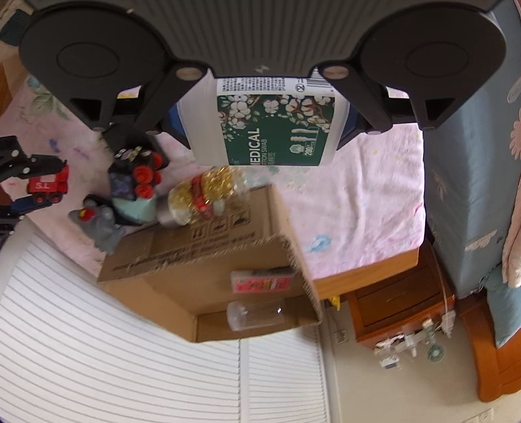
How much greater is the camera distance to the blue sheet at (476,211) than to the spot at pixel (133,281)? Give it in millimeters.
About 109 millimeters.
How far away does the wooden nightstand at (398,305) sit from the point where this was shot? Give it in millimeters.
The wooden nightstand at (398,305) sits about 914 millimeters away.
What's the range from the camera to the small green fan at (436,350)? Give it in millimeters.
Estimated at 816 millimeters.
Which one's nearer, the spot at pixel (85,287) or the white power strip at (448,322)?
I'd say the spot at pixel (85,287).
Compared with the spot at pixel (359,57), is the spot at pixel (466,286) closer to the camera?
no
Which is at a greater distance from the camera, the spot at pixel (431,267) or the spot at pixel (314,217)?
Looks like the spot at pixel (431,267).
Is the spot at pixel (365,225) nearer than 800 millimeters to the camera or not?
yes
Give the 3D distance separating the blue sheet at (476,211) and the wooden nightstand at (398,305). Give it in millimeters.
Straight line: 626 millimeters.
